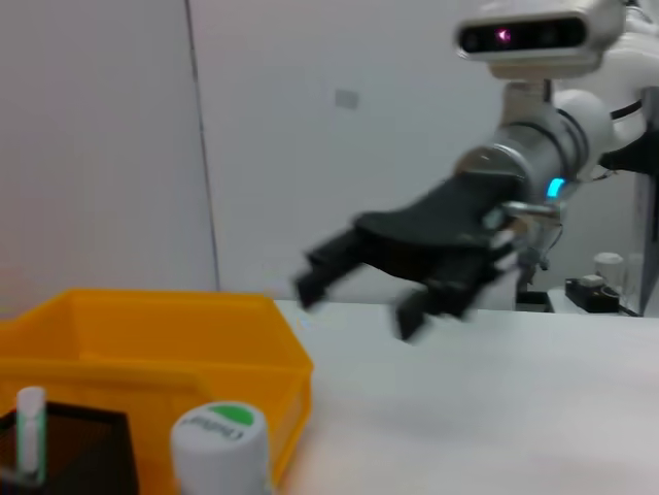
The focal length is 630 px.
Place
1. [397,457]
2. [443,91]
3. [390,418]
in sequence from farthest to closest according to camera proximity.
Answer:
1. [443,91]
2. [390,418]
3. [397,457]

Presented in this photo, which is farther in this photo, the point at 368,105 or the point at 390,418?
the point at 368,105

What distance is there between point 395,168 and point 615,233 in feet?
6.888

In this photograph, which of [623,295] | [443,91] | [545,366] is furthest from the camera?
[623,295]

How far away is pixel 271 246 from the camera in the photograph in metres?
0.863

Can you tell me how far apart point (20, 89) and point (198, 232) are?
0.348 meters

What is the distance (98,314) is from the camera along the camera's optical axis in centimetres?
54.5

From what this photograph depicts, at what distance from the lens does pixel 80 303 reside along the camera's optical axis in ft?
1.789

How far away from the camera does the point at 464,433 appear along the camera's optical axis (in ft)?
1.711

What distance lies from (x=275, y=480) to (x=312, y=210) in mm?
465

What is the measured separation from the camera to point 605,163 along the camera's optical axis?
199.8 cm

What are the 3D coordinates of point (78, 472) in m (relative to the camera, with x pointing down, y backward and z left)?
(0.113, -0.321, 0.123)

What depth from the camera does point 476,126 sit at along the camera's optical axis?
757mm

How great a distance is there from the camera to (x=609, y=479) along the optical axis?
17.89 inches

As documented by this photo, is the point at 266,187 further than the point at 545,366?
Yes

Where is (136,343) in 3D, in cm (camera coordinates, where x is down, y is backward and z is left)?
(8.1, -54.2, 16.0)

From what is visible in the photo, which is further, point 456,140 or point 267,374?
point 456,140

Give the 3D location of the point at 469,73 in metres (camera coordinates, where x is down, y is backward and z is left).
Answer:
(-0.207, -0.743, -0.172)

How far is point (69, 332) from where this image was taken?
534 millimetres

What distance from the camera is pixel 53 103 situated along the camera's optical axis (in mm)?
560

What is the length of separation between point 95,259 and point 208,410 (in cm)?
44.7

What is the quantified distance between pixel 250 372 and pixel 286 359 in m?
0.032

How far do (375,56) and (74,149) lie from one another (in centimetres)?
36.9
